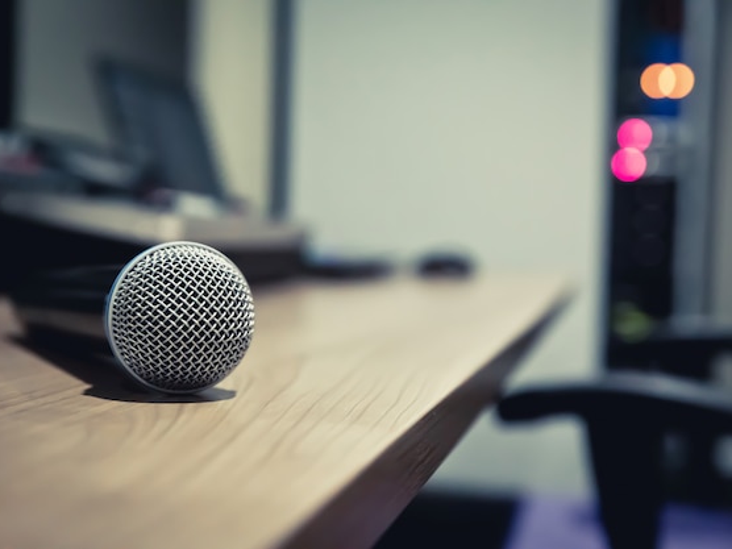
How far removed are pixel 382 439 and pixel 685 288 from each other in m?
2.79

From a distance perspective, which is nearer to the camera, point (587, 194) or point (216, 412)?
point (216, 412)

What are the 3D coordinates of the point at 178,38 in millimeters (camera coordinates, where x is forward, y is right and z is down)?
(2482, -534, -671)

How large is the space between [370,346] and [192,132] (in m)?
1.03

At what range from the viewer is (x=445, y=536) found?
6.37 ft

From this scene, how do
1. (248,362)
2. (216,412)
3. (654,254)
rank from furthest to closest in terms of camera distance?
(654,254) > (248,362) > (216,412)

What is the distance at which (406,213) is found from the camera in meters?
2.54

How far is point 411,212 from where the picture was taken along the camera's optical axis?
253cm

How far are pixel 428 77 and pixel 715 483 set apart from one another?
4.64ft

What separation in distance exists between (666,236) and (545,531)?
1847 millimetres

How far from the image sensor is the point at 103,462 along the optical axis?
0.85ft

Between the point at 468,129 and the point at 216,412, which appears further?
the point at 468,129

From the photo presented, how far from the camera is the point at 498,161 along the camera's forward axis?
2495 mm

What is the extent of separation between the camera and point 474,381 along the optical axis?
0.49 m

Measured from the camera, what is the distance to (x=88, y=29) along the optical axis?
6.54ft

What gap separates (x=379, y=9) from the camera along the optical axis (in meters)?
2.57

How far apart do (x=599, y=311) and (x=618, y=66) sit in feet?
2.39

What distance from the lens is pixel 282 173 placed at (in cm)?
261

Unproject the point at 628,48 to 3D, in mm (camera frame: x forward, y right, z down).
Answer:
(3787, 1134, -978)

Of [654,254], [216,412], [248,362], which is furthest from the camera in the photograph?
[654,254]

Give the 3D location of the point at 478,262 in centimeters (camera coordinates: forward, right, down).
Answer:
(248, 32, -3)

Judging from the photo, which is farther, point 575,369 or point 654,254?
point 654,254

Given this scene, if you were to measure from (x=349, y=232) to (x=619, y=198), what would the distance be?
139 centimetres
